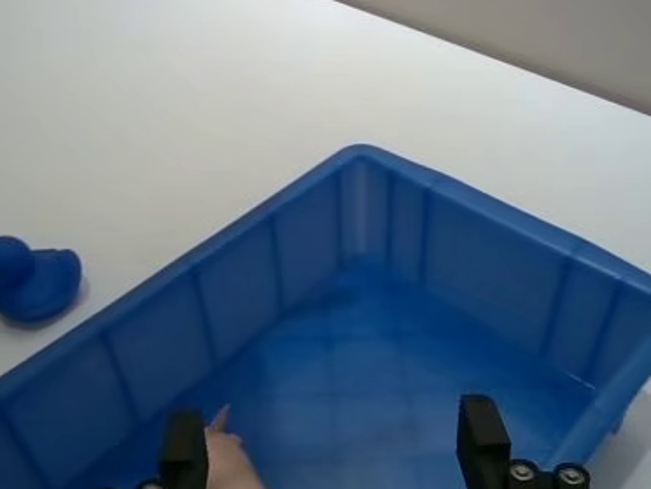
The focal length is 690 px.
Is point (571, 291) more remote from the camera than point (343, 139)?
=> No.
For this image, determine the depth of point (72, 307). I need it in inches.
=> The distance from the camera to point (72, 307) comes out to 15.0 in.
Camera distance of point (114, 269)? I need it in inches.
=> The distance from the camera to point (114, 269) is 16.0 in.
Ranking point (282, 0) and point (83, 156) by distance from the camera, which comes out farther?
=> Of point (282, 0) and point (83, 156), the more remote from the camera is point (282, 0).
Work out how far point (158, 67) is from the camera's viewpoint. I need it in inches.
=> Judging by eye, point (158, 67) is 22.7 in from the camera.
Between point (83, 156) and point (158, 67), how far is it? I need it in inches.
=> A string stretched from point (158, 67) to point (83, 156) would measure 5.0 in.
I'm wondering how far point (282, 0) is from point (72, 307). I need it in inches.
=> Taking depth into account, point (72, 307) and point (282, 0) are 15.6 in apart.
